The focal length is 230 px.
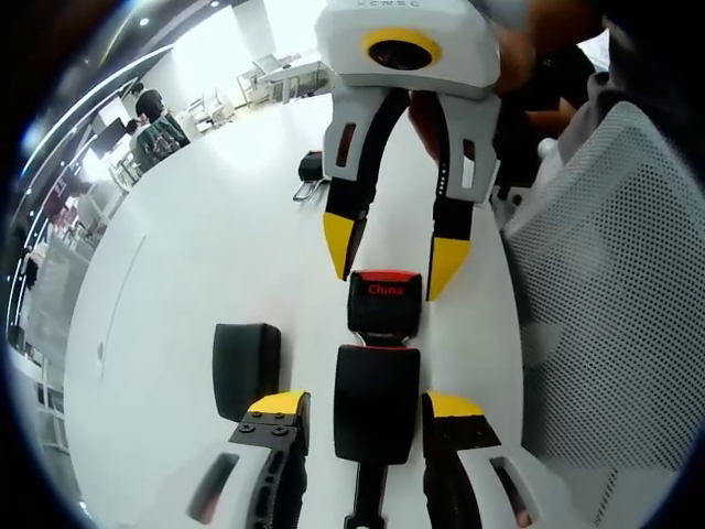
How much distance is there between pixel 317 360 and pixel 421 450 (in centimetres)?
9.9

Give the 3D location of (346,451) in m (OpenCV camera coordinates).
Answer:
(-0.010, 0.102, 0.113)

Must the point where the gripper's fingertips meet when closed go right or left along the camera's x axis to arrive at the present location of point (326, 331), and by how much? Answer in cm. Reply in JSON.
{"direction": "left", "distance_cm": 3.1}

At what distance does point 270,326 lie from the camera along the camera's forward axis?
0.158m

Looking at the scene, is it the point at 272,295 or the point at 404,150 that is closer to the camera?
the point at 272,295

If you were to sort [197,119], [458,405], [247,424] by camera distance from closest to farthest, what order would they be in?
[247,424] → [458,405] → [197,119]

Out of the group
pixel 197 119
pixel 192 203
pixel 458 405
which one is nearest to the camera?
pixel 458 405

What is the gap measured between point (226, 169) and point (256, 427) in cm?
41.4

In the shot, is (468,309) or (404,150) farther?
(404,150)

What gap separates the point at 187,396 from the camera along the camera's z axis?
156 millimetres

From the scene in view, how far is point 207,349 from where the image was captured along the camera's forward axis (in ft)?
0.580

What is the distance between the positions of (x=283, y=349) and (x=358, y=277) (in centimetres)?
8.2

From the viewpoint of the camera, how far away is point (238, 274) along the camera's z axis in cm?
20.9

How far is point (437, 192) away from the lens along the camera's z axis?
0.391 feet

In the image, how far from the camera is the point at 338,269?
16.3 centimetres

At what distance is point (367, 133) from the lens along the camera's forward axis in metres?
0.115

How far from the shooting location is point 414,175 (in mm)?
241

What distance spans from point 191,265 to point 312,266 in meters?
0.168

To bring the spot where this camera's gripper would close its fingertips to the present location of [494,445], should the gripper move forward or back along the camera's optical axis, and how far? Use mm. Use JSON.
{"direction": "back", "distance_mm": 64}

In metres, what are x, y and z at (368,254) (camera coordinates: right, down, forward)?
(0.005, -0.023, 0.199)

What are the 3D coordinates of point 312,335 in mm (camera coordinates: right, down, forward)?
(-38, 42, 173)

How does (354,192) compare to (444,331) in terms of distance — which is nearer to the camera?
(354,192)

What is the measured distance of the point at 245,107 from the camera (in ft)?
9.319

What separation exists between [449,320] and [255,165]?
1.133 ft

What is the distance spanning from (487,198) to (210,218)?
0.318m

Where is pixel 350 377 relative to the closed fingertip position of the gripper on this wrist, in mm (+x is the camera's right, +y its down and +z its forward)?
(-10, -3, 11)

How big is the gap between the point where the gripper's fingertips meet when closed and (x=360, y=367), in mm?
16
